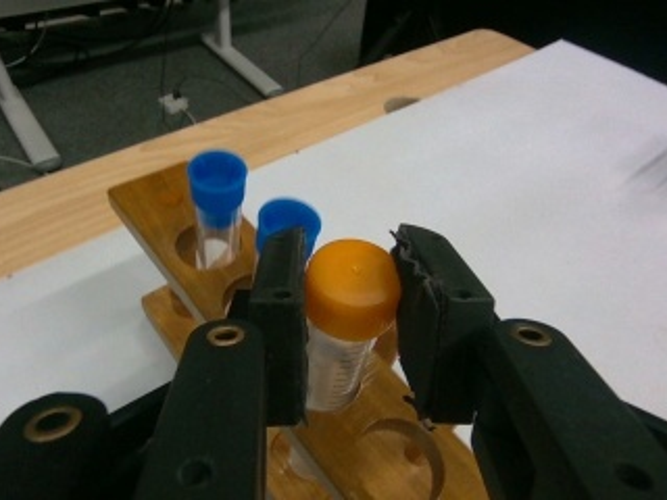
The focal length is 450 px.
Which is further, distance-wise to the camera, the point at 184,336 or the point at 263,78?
the point at 263,78

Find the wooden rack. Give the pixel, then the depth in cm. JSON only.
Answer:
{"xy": [167, 223], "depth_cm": 15.7}

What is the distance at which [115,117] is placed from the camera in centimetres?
137.3

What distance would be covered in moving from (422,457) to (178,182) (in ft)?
0.417

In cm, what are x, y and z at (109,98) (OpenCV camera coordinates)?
(-73.3, -49.4, 143.6)

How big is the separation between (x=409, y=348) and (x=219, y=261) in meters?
0.079

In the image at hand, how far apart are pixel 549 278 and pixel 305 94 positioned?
0.894 feet

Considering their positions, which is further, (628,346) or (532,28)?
(532,28)

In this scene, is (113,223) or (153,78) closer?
(113,223)

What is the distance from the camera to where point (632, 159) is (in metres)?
0.388

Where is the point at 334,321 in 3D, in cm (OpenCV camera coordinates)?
(0.0, 1.4, 8.6)

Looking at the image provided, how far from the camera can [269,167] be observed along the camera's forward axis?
31.9 cm

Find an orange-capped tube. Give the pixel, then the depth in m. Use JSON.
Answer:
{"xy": [347, 317], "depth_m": 0.085}

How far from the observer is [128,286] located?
0.238 m

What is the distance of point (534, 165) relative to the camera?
365 millimetres

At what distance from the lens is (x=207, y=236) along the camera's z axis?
136 millimetres

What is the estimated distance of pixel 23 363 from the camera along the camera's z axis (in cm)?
20.2

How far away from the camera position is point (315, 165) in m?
0.328

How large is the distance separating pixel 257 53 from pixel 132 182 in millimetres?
1775
